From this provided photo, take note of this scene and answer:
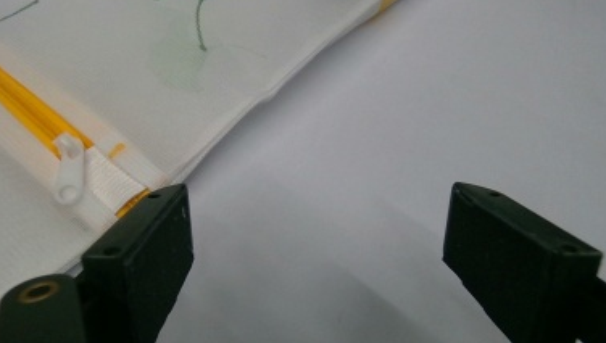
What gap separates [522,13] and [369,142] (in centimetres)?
20.1

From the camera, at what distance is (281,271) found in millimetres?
130

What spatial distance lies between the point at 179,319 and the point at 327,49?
0.167 m

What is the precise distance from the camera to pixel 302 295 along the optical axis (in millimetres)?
126

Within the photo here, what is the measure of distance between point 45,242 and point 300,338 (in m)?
0.095

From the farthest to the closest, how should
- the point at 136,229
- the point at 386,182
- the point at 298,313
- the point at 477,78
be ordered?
1. the point at 477,78
2. the point at 386,182
3. the point at 298,313
4. the point at 136,229

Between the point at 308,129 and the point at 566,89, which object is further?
the point at 566,89

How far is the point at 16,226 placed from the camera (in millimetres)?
119

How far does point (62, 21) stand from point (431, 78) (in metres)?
0.210

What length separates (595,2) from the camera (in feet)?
0.997

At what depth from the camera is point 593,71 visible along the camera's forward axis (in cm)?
24.3

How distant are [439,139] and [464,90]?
0.157 ft

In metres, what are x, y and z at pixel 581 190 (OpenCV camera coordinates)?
(0.138, 0.010, 0.179)

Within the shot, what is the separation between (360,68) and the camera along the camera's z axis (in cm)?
20.7

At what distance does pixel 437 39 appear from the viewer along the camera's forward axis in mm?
238

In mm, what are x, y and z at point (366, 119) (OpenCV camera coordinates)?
(33, -27, 184)

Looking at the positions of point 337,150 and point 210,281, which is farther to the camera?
point 337,150

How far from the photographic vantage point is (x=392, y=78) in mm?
207

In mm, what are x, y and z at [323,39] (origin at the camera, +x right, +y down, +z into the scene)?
(10, -70, 188)

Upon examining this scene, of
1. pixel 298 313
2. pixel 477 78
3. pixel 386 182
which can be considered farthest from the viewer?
pixel 477 78

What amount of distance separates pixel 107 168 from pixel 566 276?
0.432ft

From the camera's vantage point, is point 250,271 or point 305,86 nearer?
point 250,271

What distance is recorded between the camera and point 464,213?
3.52 inches
